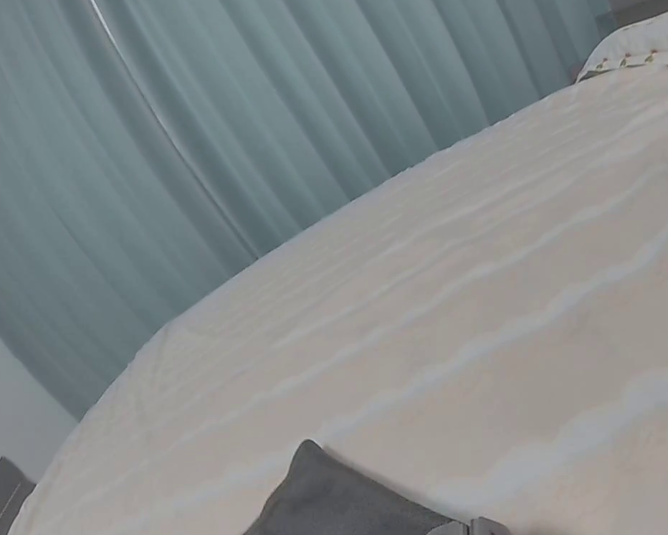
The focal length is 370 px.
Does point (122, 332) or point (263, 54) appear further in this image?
point (122, 332)

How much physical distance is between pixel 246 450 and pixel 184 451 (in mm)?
106

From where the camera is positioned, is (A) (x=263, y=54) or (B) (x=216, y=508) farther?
(A) (x=263, y=54)

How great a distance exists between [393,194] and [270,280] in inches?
11.44

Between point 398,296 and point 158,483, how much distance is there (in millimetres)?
260

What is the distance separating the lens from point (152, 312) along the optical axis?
1.728 metres

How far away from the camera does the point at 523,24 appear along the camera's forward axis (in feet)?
3.604

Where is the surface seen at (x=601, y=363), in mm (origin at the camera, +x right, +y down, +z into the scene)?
(102, 35, 114)

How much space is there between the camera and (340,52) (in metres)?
1.226

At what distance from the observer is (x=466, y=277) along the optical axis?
24.8cm

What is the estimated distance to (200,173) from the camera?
145.2 cm

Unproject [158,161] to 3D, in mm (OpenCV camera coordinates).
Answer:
(-692, -415, 1459)

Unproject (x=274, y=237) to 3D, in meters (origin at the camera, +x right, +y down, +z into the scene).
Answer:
(-0.230, -0.116, 1.501)

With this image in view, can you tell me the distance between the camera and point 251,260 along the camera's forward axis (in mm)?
1546

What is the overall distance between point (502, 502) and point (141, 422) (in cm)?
53.0

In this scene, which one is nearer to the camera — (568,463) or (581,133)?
(568,463)

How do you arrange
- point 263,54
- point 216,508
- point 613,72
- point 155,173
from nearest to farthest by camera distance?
point 216,508 → point 613,72 → point 263,54 → point 155,173

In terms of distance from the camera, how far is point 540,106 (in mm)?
779

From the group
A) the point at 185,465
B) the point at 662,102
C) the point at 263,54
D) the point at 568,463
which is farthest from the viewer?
the point at 263,54

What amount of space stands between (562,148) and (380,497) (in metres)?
0.437

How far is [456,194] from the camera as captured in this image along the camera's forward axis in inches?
18.17

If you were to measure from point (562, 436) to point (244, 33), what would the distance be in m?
1.493

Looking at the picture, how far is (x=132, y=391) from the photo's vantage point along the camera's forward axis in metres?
0.747
